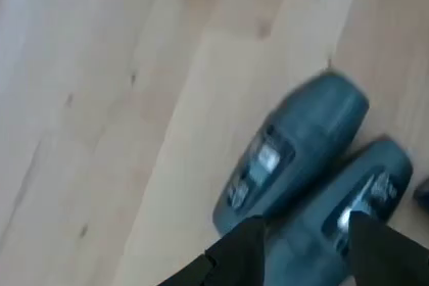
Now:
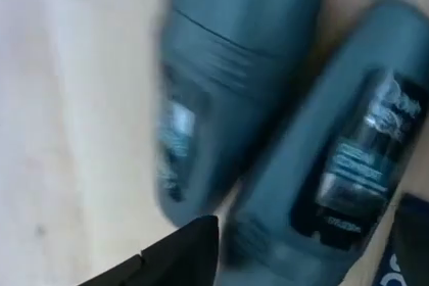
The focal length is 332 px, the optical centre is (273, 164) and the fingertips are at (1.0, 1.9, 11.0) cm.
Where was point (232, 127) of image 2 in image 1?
[298, 174]
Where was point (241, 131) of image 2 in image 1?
[301, 178]
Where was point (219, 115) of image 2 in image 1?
[293, 165]
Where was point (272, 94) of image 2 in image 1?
[320, 165]
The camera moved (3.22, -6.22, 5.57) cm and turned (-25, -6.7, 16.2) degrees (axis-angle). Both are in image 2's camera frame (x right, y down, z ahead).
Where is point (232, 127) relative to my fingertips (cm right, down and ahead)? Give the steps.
Same point in image 1: (298, 174)
Lens distortion: small
Corrected for the turn = (298, 174) rotated by (25, 6.7, -16.2) degrees = (322, 7)
Parallax in y = 7 − 127 = -120 px
Pixels from centre = 7 − 164 = -157 px
Depth = (focal length × move down − pixels from centre × move ahead) ÷ parallax = (332 × (-6.22) − (-157) × 5.57) ÷ (-120) = (-2065.04 − (-874.49)) ÷ (-120) = -1190.55 ÷ (-120) = 9.9 cm
Right of the camera = (x − centre x) × depth ÷ focal length = (232 − 273) × 9.9 ÷ 332 = -1.2 cm
Down from the camera = (y − centre y) × depth ÷ focal length = (127 − 164) × 9.9 ÷ 332 = -1.1 cm
Offset = (right, down, depth) − fingertips = (-1.2, -1.1, 9.9) − (1.0, 1.9, 11.0) = (-2.2, -3.0, -1.1) cm
Would closing now pinch that exact spot? no
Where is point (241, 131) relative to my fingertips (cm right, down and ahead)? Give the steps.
Same point in image 1: (301, 178)
Lens distortion: small
Corrected for the turn = (301, 178) rotated by (25, 6.7, -16.2) degrees = (326, 11)
Parallax in y = 11 − 131 = -120 px
Pixels from centre = 11 − 164 = -153 px
Depth = (focal length × move down − pixels from centre × move ahead) ÷ parallax = (332 × (-6.22) − (-153) × 5.57) ÷ (-120) = (-2065.04 − (-852.21)) ÷ (-120) = -1212.83 ÷ (-120) = 10.1 cm
Right of the camera = (x − centre x) × depth ÷ focal length = (241 − 273) × 10.1 ÷ 332 = -1.0 cm
Down from the camera = (y − centre y) × depth ÷ focal length = (131 − 164) × 10.1 ÷ 332 = -1.0 cm
Offset = (right, down, depth) − fingertips = (-1.0, -1.0, 10.1) − (1.0, 1.9, 11.0) = (-2.0, -2.9, -0.9) cm
Would closing now pinch that exact spot? no
